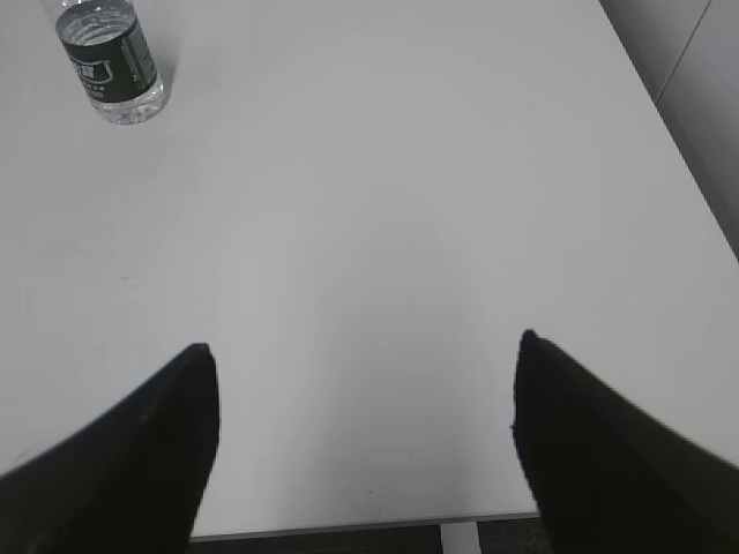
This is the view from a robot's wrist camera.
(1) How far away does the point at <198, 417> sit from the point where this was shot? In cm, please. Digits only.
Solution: 10.6
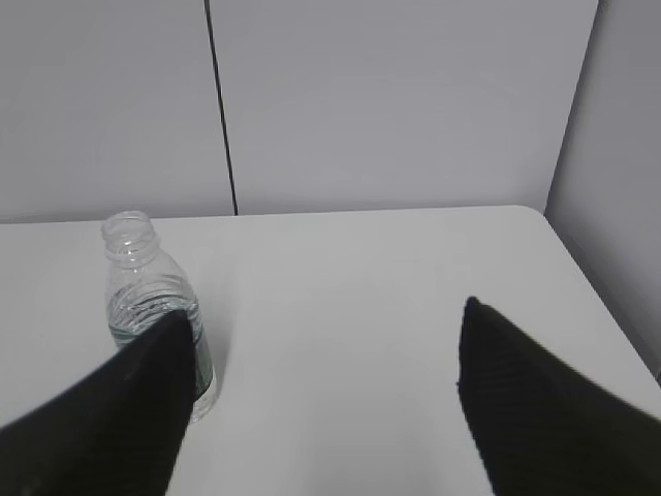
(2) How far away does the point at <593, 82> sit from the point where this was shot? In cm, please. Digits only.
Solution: 56.1
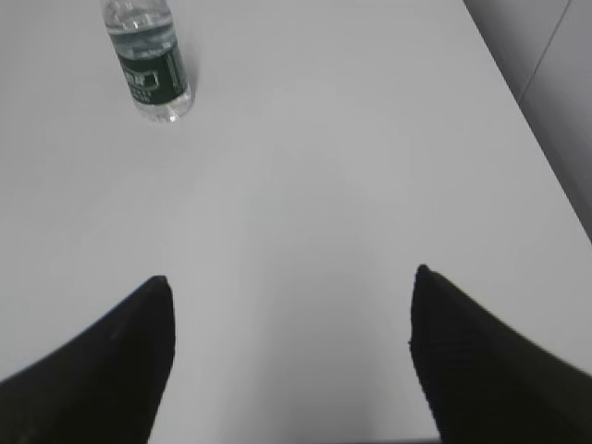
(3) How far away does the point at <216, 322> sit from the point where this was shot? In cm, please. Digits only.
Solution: 35.7
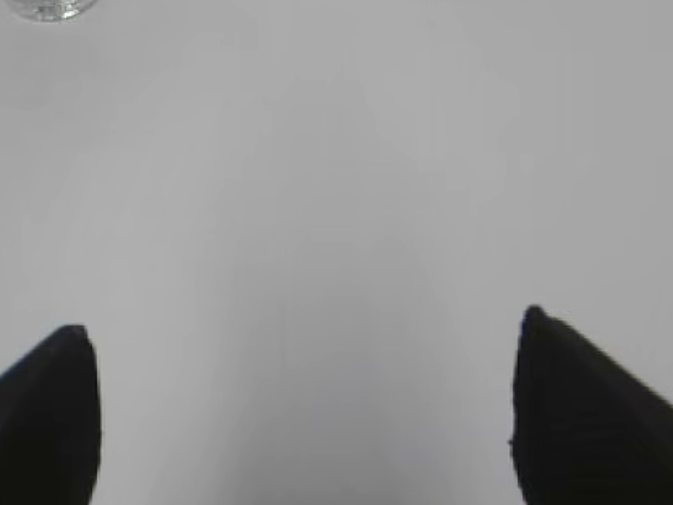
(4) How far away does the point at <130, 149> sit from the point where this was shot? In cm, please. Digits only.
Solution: 41.5
